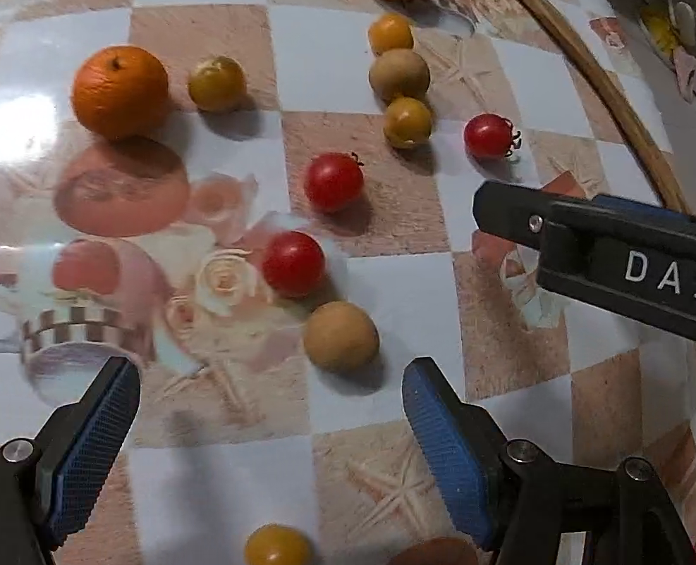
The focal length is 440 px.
distance camera to the surface at [444, 396]: 3.8 inches.
depth reading for the surface at [275, 463]: 5.7 inches.
the surface at [67, 15]–the surface at [328, 227] distance: 6.2 inches.
3D distance between the surface at [37, 258] and the surface at [275, 463]: 4.5 inches.
far object the surface at [37, 258] vs the surface at [458, 416]: The surface at [37, 258].
viewer distance to the surface at [67, 15]: 5.6 inches.
